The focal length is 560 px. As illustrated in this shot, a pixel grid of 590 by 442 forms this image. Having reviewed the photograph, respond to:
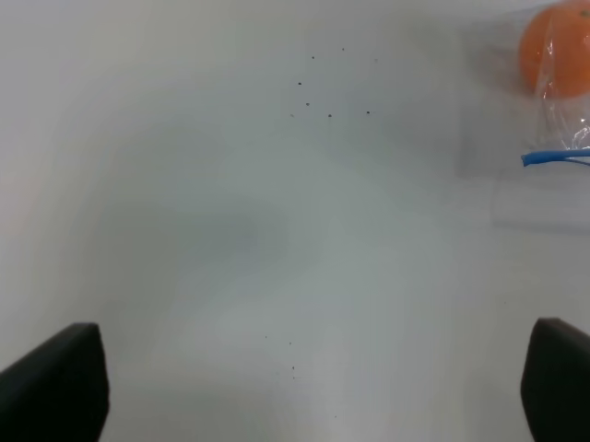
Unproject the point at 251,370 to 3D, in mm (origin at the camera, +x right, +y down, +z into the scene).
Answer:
(-33, 99, 380)

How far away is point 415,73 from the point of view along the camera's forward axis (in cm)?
51.7

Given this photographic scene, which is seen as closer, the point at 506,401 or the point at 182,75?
the point at 506,401

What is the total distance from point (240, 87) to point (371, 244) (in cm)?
19.0

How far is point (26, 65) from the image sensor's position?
506 mm

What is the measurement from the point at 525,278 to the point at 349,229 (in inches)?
5.27

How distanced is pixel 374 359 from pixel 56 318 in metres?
0.224

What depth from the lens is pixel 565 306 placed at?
0.406 metres

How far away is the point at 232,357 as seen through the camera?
0.385 m

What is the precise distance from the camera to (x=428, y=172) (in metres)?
0.459

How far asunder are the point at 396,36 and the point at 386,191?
182mm

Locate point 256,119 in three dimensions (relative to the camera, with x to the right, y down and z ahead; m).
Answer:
(-0.038, -0.091, 0.482)

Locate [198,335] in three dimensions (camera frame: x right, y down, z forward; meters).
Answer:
(-0.071, 0.078, 0.392)

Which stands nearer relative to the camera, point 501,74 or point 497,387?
point 497,387

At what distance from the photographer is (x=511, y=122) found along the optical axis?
0.489 metres

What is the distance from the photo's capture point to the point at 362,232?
16.98 inches

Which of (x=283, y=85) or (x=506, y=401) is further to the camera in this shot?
(x=283, y=85)

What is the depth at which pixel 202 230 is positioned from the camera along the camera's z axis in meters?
0.429

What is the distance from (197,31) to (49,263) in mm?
259

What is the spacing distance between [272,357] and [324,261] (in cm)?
8.2

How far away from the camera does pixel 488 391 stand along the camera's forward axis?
1.218 ft
